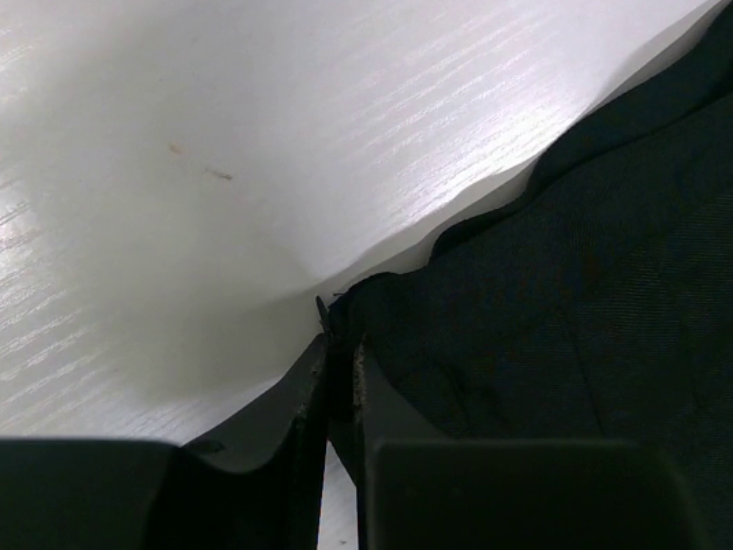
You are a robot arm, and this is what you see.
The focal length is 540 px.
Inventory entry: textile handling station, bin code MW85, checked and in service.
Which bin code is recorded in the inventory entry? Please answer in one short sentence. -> The recorded bin code is MW85.
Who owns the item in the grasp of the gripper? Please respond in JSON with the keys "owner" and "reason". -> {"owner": null, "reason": "The photo does not show who owns the item."}
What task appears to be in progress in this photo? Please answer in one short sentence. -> The gripper appears to be grasping or handling a piece of dark fabric by its edge.
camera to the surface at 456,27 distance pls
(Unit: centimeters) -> 13.7cm
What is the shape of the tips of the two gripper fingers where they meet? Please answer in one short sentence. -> The gripper fingers taper to a narrow point where they meet.
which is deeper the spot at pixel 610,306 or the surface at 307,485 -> the spot at pixel 610,306
